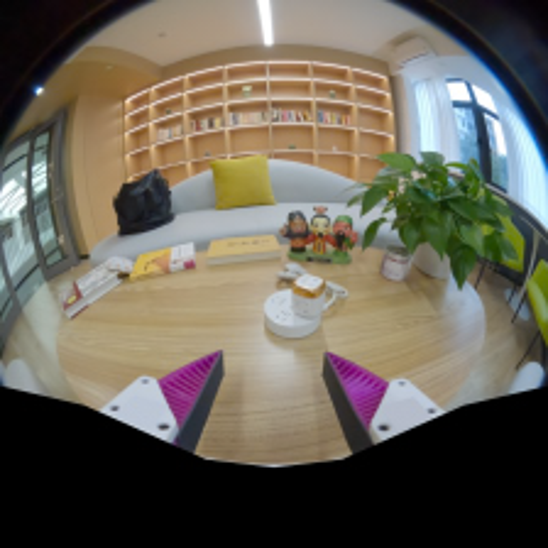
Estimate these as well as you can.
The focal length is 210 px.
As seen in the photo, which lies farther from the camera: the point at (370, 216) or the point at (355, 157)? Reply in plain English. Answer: Looks like the point at (355, 157).
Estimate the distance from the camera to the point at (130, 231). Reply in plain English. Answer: I'd estimate 1.013 m.
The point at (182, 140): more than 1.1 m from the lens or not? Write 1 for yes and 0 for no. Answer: 1
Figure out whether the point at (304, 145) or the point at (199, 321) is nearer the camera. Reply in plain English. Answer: the point at (199, 321)
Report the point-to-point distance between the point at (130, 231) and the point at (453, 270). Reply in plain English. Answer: The distance is about 1.383 m.
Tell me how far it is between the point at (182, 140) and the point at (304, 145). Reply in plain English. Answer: ~1.674 m
